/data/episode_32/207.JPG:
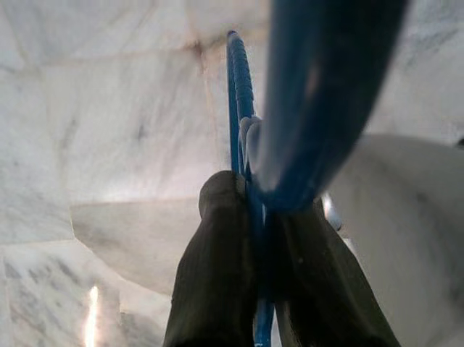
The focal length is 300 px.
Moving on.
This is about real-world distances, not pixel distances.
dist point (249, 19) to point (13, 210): 69.2 cm
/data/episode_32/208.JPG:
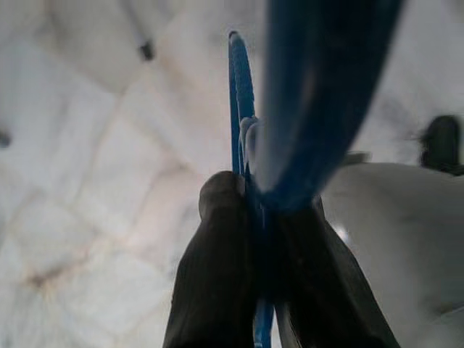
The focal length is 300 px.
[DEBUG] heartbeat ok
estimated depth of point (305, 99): 8.2 cm
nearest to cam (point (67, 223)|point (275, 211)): point (275, 211)
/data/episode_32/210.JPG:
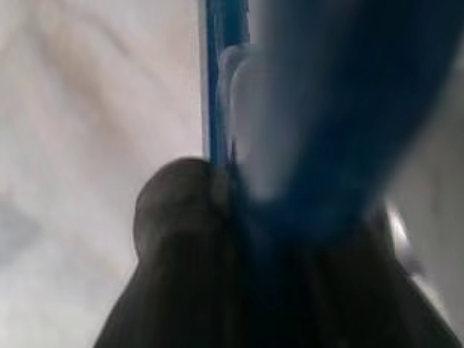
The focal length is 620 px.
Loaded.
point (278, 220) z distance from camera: 7.6 cm
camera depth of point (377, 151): 7.5 cm
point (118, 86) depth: 60.0 cm
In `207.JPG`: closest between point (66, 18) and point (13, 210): point (66, 18)
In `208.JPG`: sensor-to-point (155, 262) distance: 69.4 cm
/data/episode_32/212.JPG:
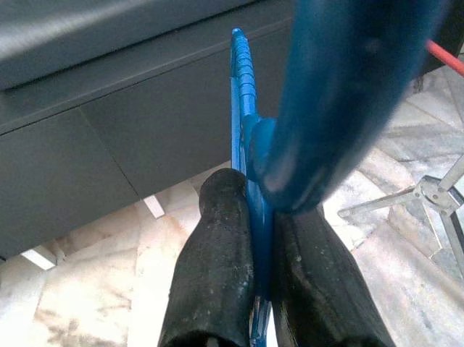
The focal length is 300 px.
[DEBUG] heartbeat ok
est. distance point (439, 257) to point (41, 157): 99.0 cm
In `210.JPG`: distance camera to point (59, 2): 58.6 cm
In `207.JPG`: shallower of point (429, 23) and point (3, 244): point (429, 23)
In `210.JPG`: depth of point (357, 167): 7.4 cm
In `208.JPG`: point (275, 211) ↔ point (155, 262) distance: 67.5 cm
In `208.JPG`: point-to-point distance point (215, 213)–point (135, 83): 61.1 cm
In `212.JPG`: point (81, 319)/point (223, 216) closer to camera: point (223, 216)
